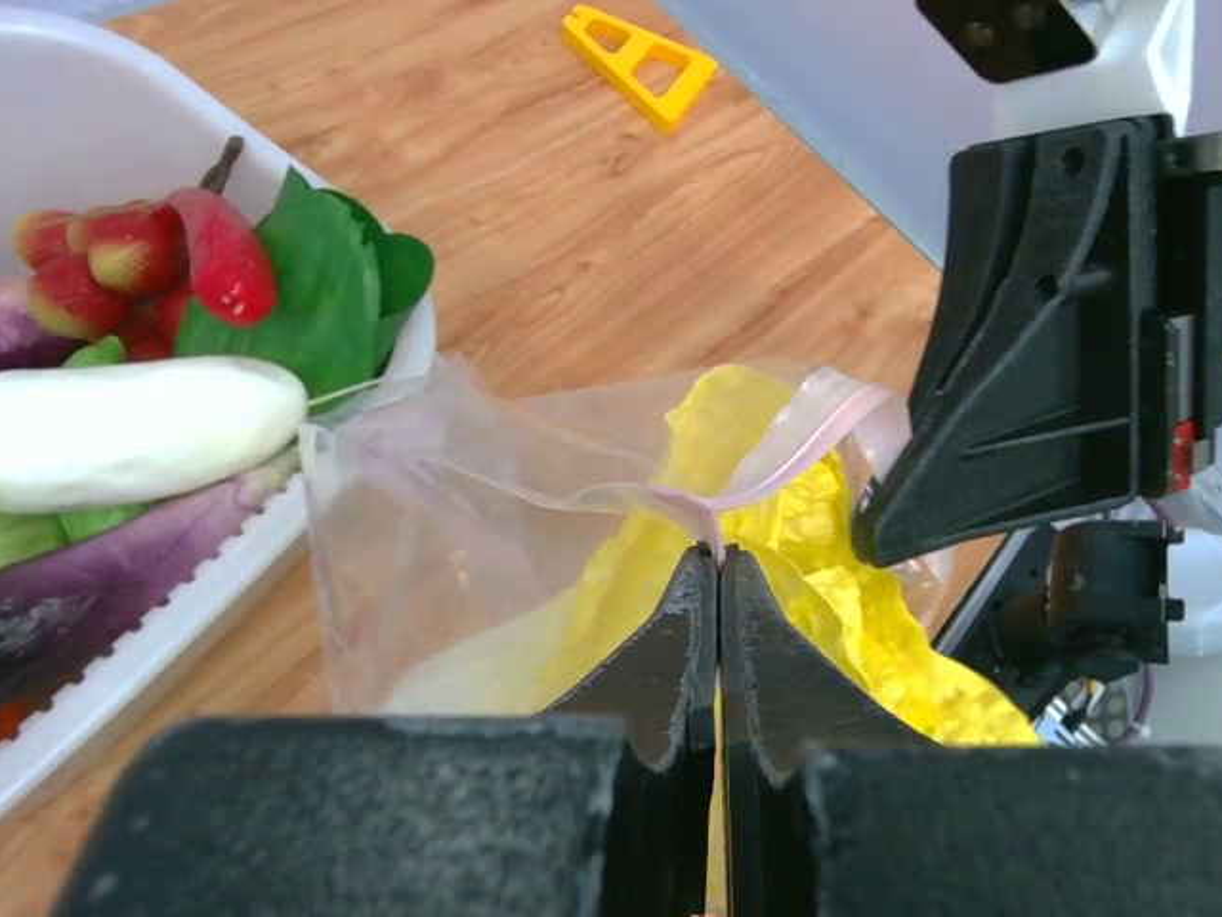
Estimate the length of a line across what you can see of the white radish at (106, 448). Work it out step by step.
True size ≈ 5.2 cm
Endpoints: (101, 367), (111, 505)
Size in pixels = √((111 − 101)² + (505 − 367)²) = 138 px
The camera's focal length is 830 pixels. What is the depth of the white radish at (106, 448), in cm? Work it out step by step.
Depth = focal length × true size ÷ size in pixels = 830 × 5.2 ÷ 138 = 31.3 cm
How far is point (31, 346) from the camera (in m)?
0.405
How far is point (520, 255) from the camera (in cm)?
59.5
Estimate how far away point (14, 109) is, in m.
0.395
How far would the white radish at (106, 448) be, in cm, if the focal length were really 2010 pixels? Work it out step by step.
Depth = focal length × true size ÷ size in pixels = 2010 × 5.2 ÷ 138 = 75.7 cm
